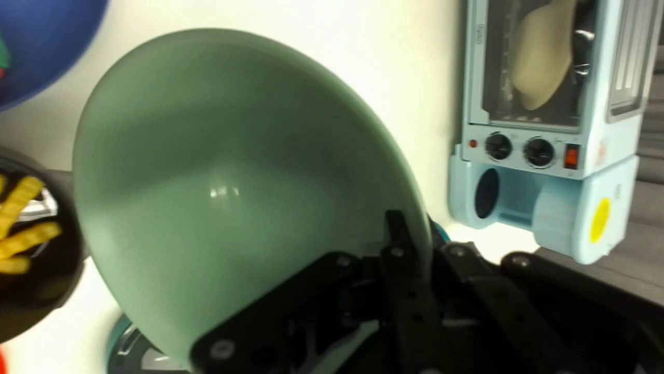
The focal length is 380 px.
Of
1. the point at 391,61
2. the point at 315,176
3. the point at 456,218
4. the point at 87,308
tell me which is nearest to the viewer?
the point at 315,176

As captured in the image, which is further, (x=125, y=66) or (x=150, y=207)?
(x=150, y=207)

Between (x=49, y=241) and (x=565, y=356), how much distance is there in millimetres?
332

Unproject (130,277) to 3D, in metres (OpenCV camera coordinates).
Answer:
(-0.105, 0.046, 0.198)

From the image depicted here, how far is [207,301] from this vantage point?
0.21 metres

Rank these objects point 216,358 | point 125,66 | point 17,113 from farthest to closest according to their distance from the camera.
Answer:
1. point 17,113
2. point 125,66
3. point 216,358

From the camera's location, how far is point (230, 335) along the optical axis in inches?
3.53

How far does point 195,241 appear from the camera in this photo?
21.8 centimetres

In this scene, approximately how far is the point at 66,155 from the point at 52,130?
0.79 inches

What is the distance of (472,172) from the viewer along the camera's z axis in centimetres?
63.2

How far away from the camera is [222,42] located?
0.446 feet

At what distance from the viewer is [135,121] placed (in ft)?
0.58

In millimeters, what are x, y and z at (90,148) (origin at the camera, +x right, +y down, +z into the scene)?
(-110, -18, 173)

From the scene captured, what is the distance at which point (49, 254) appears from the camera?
0.924 ft

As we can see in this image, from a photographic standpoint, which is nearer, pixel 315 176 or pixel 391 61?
pixel 315 176

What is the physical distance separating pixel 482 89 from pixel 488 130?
6.3 cm

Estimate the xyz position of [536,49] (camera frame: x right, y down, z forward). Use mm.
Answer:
(282, -193, 530)

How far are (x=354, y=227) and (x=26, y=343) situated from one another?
0.30 metres

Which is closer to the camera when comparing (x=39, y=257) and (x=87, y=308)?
(x=39, y=257)

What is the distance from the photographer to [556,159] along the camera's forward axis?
1.774 feet

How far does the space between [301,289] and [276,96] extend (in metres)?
0.10

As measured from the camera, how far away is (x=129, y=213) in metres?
0.20

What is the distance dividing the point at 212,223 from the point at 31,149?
0.547 feet
